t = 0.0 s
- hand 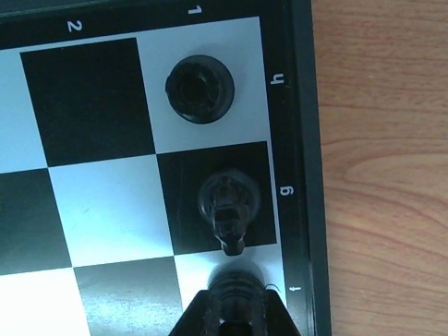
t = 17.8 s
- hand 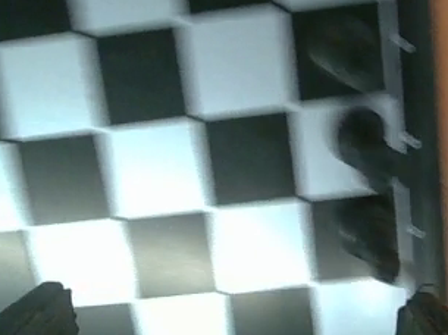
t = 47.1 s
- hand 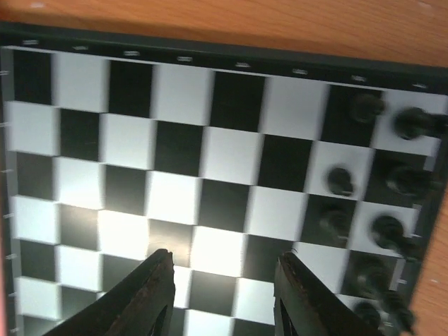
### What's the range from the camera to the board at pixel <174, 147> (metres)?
0.168 m

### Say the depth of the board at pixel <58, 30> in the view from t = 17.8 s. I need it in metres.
0.182 m

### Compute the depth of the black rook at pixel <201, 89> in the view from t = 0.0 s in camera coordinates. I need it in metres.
0.092 m

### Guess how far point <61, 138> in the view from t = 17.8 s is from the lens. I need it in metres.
0.193 m

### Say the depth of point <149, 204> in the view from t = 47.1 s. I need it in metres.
0.178 m

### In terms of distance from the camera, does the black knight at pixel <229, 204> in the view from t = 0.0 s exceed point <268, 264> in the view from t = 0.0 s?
no

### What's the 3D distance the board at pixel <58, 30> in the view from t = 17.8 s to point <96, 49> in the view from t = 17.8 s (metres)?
0.014 m

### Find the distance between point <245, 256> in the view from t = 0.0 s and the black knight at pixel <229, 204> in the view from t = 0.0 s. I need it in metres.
0.033 m

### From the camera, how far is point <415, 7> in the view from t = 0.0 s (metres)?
0.110 m

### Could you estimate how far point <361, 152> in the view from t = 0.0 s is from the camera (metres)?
0.120 m

